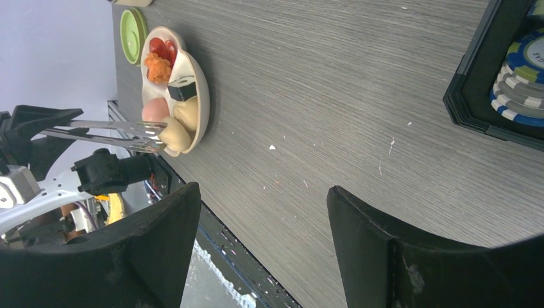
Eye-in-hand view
### depth of pixel (385, 244)
In cm, please. Leave out the unit.
7.7

### depth of pixel (495, 65)
In cm, please. Leave out the unit.
14.2

### depth of pixel (480, 34)
In cm, please. Leave out the unit.
14.2

### depth of pixel (527, 214)
In cm, please. Leave out the unit.
18.9

### depth of pixel (320, 33)
In cm, please. Leave out the unit.
27.4

### depth of pixel (494, 66)
In cm, please. Leave out the unit.
14.2

### Need depth of pixel (148, 265) from the camera. In cm, please. Leave out the unit.
8.5

### how far away is pixel (527, 214) from pixel (495, 65)
In cm, please. Leave out the unit.
11.6

